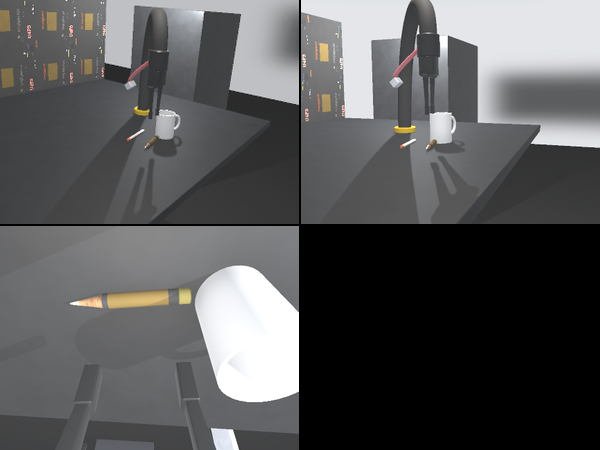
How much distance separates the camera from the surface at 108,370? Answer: 29.8 cm
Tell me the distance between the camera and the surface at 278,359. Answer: 18.4 cm
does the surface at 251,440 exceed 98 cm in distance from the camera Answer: yep
